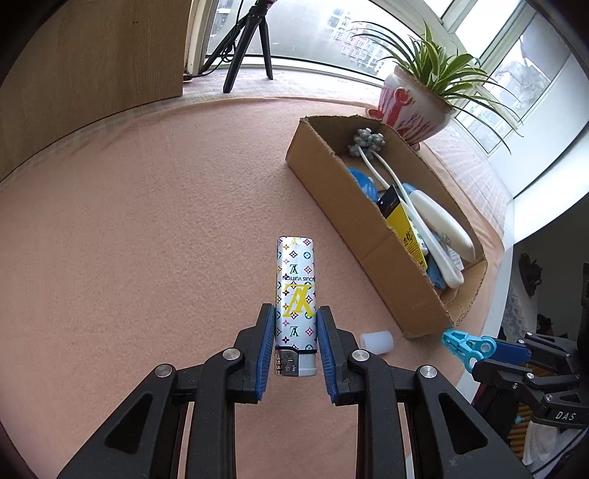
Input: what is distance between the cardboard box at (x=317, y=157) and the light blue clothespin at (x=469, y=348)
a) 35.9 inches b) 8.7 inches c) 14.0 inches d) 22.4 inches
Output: b
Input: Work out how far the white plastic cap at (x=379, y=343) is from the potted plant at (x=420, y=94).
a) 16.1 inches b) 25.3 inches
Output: a
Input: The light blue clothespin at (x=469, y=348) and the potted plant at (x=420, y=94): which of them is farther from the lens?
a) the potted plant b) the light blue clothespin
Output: a
